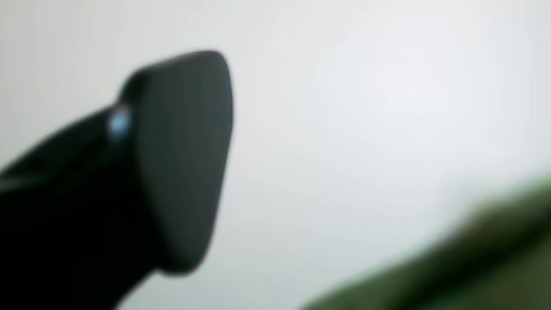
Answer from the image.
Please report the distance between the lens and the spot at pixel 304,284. I'd say 22.6 centimeters.
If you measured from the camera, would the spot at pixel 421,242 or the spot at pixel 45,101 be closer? Going with the spot at pixel 421,242.
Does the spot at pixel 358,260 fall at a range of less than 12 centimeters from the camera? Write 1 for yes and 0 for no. 0
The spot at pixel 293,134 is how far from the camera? Depth: 23.6 centimeters.
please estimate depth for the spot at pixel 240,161 I'd estimate 25.1 centimeters.
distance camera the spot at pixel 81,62 32.3 centimeters or so.
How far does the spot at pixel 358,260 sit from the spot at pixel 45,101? Roughly 21.4 centimeters in a straight line.
